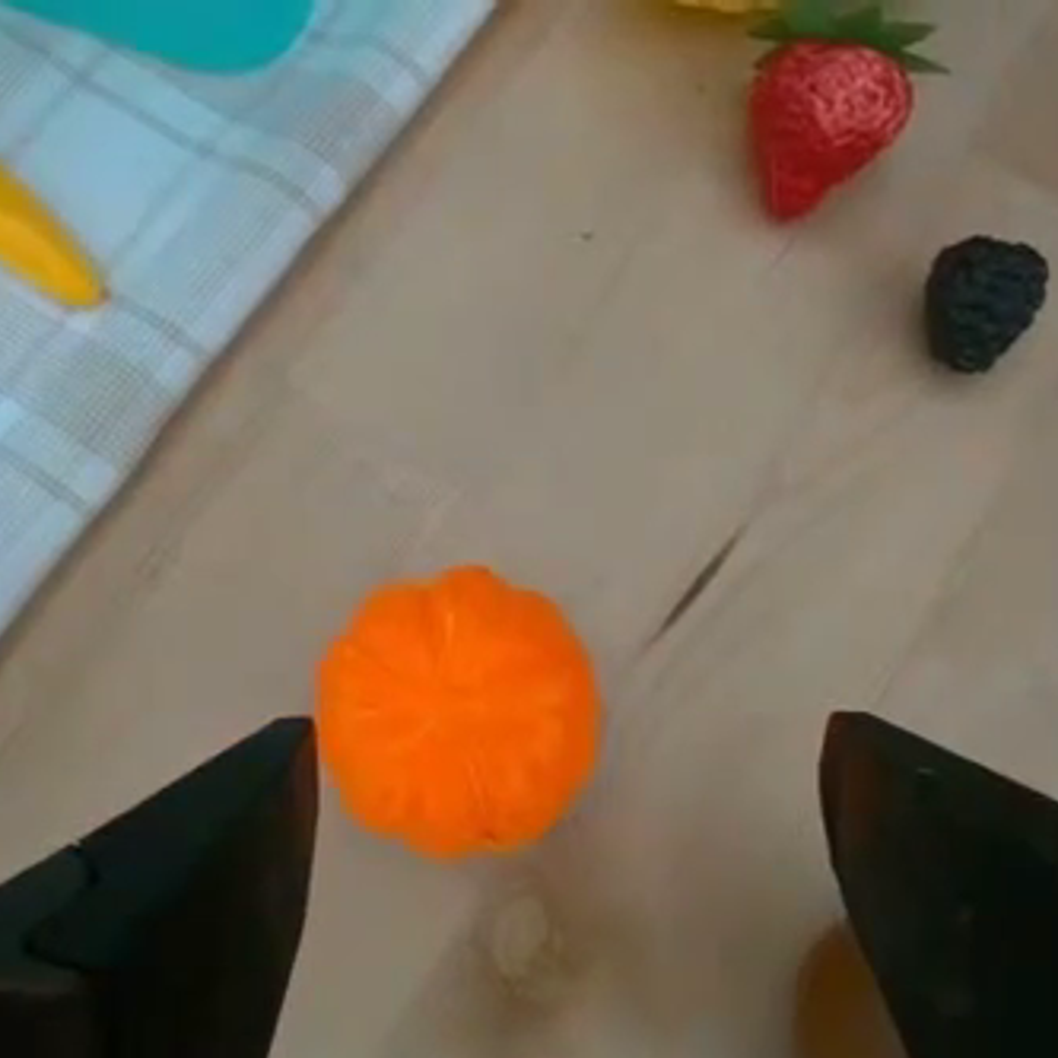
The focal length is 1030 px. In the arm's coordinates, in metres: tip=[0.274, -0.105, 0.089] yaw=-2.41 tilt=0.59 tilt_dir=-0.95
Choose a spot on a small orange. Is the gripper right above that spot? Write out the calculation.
Small orange: pixel (455, 710)
Going straight down, the gripper lands at: (489, 785)
Gap right in the picture ~ -0.006 m
Gap up in the picture ~ 0.012 m
Picture right, in the arm's axes = (cos(yaw), sin(yaw)) = (cos(-2.41), sin(-2.41)) = (-0.744, -0.668)
Picture up, in the arm's axes = (-sin(yaw), cos(yaw)) = (0.668, -0.744)
Move = gap right * picture right + gap up * picture up = -0.006 * (-0.744, -0.668) + 0.012 * (0.668, -0.744) = (0.012, -0.005) m
Goal = tip + move = (0.274, -0.105) + (0.012, -0.005) = (0.286, -0.110) m
Length of the move = sqrt(0.012**2 + (-0.005)**2) = 0.013 m
Lined up (within 0.02 m)? 0.013 < 0.02, so yes
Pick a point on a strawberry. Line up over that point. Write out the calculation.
Strawberry: pixel (824, 112)
Going straight down, the gripper lands at: (489, 785)
Gap right in the picture ~ 0.070 m
Gap up in the picture ~ 0.135 m
Picture right, in the arm's axes = (cos(yaw), sin(yaw)) = (cos(-2.41), sin(-2.41)) = (-0.744, -0.668)
Picture up, in the arm's axes = (-sin(yaw), cos(yaw)) = (0.668, -0.744)
Move = gap right * picture right + gap up * picture up = 0.070 * (-0.744, -0.668) + 0.135 * (0.668, -0.744) = (0.038, -0.147) m
Goal = tip + move = (0.274, -0.105) + (0.038, -0.147) = (0.312, -0.252) m
Length of the move = sqrt(0.038**2 + (-0.147)**2) = 0.152 m
Lined up to begin with (within 0.02 m)? 0.152 >= 0.02, so no
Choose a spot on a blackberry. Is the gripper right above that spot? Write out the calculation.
Blackberry: pixel (983, 300)
Going straight down, the gripper lands at: (489, 785)
Gap right in the picture ~ 0.102 m
Gap up in the picture ~ 0.098 m
Picture right, in the arm's axes = (cos(yaw), sin(yaw)) = (cos(-2.41), sin(-2.41)) = (-0.744, -0.668)
Picture up, in the arm's axes = (-sin(yaw), cos(yaw)) = (0.668, -0.744)
Move = gap right * picture right + gap up * picture up = 0.102 * (-0.744, -0.668) + 0.098 * (0.668, -0.744) = (-0.010, -0.141) m
Goal = tip + move = (0.274, -0.105) + (-0.010, -0.141) = (0.264, -0.246) m
Length of the move = sqrt((-0.010)**2 + (-0.141)**2) = 0.141 m
Lined up (within 0.02 m)? 0.141 >= 0.02, so no
